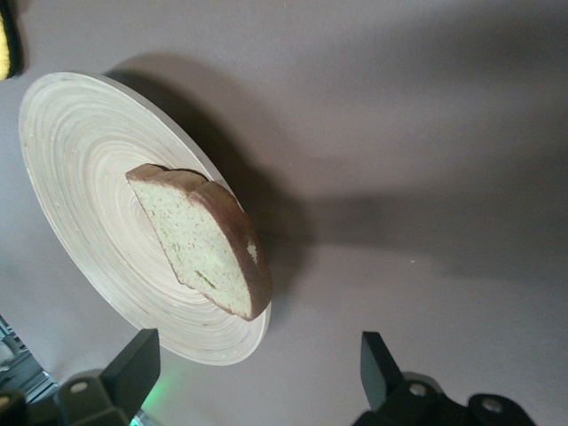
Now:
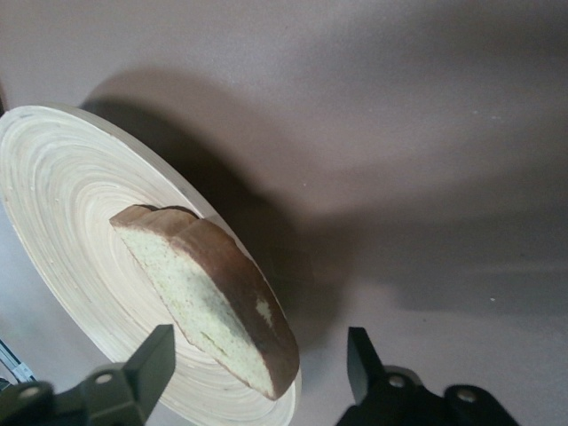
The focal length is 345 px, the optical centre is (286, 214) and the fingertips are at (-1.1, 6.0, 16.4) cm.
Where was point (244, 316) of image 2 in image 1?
[238, 253]
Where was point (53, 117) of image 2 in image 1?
[93, 85]
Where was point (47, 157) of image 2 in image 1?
[74, 114]
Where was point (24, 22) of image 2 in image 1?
out of view
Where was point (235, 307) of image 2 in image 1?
[233, 246]
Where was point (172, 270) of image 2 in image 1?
[182, 218]
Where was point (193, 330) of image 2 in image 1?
[188, 270]
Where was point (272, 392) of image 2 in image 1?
[249, 313]
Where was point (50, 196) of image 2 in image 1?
[67, 147]
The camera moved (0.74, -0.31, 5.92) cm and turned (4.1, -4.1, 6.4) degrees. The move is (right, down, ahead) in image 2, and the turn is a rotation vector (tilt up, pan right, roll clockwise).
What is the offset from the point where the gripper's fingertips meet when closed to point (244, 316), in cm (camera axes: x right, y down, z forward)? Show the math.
In image 1: (238, 253)
Lens distortion: small
Corrected for the turn = (238, 253) rotated by (-4.1, 4.1, -6.4) degrees = (269, 282)
Parallax in y = 282 - 316 = -34 px
Pixels from centre = 282 - 214 = 68 px
Depth = (focal length · move down - pixels from centre · move ahead) / parallax = (345 · (-0.31) - 68 · 5.92) / (-34) = (-106.95 - 402.56) / (-34) = -509.51 / (-34) = 15.0 cm
Right of the camera = (x - centre x) · depth / focal length = (244 - 286) · 15.0 / 345 = -1.8 cm
Down from the camera = (y - centre y) · depth / focal length = (316 - 214) · 15.0 / 345 = 4.4 cm
From the fingertips = (right, down, depth) - fingertips = (-1.8, 4.4, 15.0) - (-1.1, 6.0, 16.4) = (-0.7, -1.6, -1.4) cm
Between the fingers? maybe
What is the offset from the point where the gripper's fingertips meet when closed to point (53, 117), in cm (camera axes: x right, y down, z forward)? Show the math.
In image 1: (93, 85)
Lens distortion: small
Corrected for the turn = (93, 85) rotated by (-4.1, 4.1, -6.4) degrees = (117, 136)
Parallax in x = 117 - 53 = 64 px
Pixels from centre = 117 - 286 = -169 px
Depth = (focal length · move right - pixels from centre · move ahead) / parallax = (345 · 0.74 - (-169) · 5.92) / 64 = (255.3 - (-1000.48)) / 64 = 1255.78 / 64 = 19.6 cm
Right of the camera ≈ -13.4 cm
Down from the camera ≈ -5.6 cm
From the fingertips = (right, down, depth) - fingertips = (-13.4, -5.6, 19.6) - (-1.1, 6.0, 16.4) = (-12.3, -11.6, 3.2) cm
Between the fingers? no
